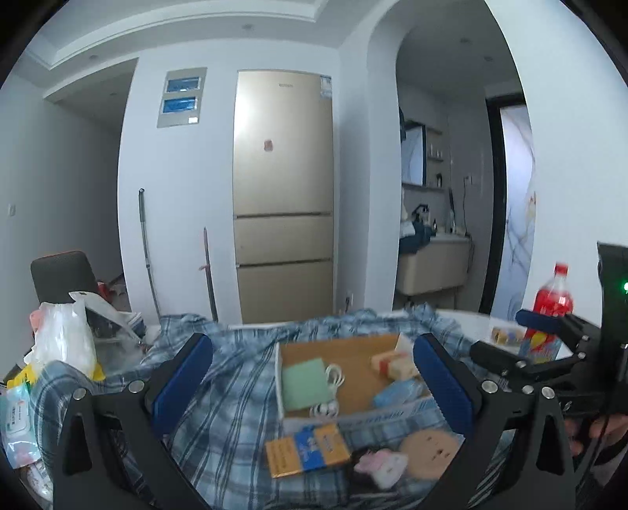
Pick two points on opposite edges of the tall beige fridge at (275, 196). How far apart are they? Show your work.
Real size ~ 51.0 cm
Endpoints: (233, 196), (333, 196)
Size in pixels = 333 - 233 = 100 px
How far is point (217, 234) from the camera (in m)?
1.577
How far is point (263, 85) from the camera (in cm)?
98.7
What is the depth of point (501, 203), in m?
1.548
